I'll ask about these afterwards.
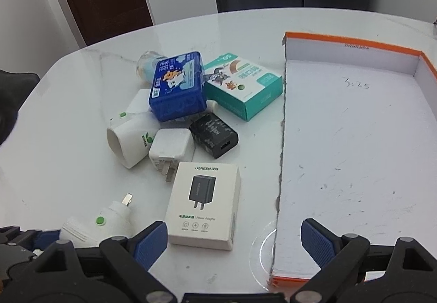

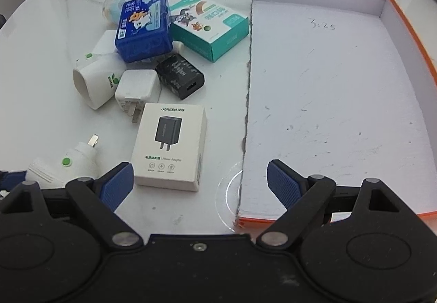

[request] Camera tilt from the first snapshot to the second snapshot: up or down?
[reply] Down
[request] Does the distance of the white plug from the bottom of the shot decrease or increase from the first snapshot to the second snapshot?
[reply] Increase
